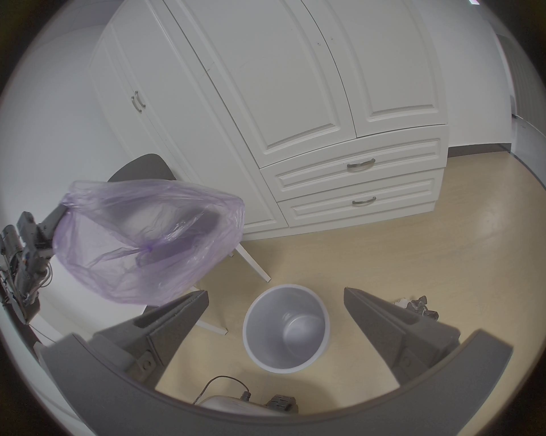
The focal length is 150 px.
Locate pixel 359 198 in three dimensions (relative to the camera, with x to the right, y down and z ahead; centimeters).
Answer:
(38.4, -8.9, 60.0)

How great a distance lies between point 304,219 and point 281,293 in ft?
1.44

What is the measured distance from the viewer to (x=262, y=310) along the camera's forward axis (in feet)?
1.33

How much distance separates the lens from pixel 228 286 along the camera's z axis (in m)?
0.78

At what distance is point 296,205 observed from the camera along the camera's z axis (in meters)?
0.71

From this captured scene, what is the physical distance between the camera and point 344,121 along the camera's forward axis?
41.5 cm

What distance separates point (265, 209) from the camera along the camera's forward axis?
0.77 m

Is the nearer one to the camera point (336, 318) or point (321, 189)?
point (336, 318)

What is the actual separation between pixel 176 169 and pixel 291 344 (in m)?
0.98

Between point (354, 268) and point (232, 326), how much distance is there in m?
0.61

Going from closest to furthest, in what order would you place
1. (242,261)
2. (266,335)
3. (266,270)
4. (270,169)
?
1. (266,335)
2. (270,169)
3. (266,270)
4. (242,261)

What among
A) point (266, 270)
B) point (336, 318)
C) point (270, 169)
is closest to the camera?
point (336, 318)

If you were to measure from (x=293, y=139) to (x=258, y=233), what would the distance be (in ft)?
1.97

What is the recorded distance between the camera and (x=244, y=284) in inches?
29.48

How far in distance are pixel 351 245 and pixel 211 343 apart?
82.6 cm

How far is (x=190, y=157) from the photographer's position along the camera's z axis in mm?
634

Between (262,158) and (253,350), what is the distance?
64.5 centimetres

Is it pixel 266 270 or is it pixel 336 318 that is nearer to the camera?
pixel 336 318

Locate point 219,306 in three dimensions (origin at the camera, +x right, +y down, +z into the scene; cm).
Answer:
(-29.1, 47.3, 69.9)

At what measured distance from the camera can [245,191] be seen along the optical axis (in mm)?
713

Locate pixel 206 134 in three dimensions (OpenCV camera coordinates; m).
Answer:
(-0.283, -0.354, 0.542)

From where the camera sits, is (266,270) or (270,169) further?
(266,270)

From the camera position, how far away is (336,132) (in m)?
0.45
